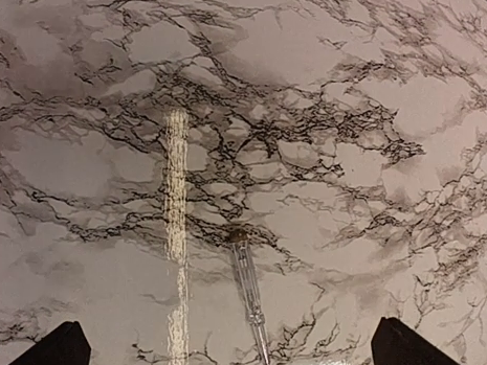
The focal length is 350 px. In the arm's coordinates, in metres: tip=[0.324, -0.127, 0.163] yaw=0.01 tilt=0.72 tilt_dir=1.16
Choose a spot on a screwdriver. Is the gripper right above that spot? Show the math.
Screwdriver: at (239, 243)
Spot straight below the gripper: (158, 284)
Error right in the picture ≈ 0.058 m
Error up in the picture ≈ 0.030 m
Picture right, in the arm's axes = (cos(yaw), sin(yaw)) = (cos(0.01), sin(0.01)) = (1.000, 0.010)
Picture up, in the arm's axes = (-sin(yaw), cos(yaw)) = (-0.010, 1.000)
Move = error right × picture right + error up × picture up = 0.058 × (1.000, 0.010) + 0.030 × (-0.010, 1.000) = (0.058, 0.031) m
New position = tip + move = (0.324, -0.127) + (0.058, 0.031) = (0.382, -0.096) m
Distance to move = √(0.058² + 0.031²) = 0.066 m
Lined up (within 0.02 m)? 0.066 ≥ 0.02, so no
